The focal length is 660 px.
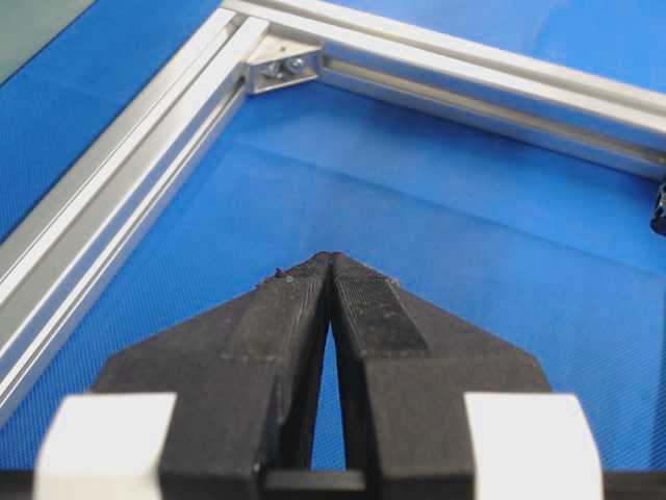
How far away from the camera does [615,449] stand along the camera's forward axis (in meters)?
0.233

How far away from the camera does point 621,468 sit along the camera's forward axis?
22.9 centimetres

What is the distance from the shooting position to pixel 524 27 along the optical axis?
40.0cm

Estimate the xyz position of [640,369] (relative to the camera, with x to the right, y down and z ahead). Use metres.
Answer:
(0.123, 0.048, 0.254)

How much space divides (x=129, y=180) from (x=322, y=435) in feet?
0.421

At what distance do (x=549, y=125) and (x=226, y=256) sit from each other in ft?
0.553

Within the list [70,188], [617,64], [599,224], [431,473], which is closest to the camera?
[431,473]

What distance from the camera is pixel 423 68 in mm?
319

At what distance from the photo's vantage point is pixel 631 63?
1.258ft

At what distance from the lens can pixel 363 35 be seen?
1.089 feet

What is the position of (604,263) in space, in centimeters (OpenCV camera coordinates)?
(12.2, 0.8, 28.6)

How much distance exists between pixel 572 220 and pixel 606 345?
6.5 cm

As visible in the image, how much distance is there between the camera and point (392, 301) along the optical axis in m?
0.108

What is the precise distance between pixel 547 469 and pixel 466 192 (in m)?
0.255

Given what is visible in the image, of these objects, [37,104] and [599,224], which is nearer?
[599,224]

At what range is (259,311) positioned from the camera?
101 millimetres

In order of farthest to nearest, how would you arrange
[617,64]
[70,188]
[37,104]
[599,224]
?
[617,64], [37,104], [599,224], [70,188]

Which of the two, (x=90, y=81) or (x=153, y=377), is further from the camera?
(x=90, y=81)

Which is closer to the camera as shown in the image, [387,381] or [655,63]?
[387,381]

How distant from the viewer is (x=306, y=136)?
0.327m

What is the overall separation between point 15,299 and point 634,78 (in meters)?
0.338

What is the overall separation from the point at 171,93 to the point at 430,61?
124 millimetres

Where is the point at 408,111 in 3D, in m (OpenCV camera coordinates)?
(0.045, -0.069, 0.344)
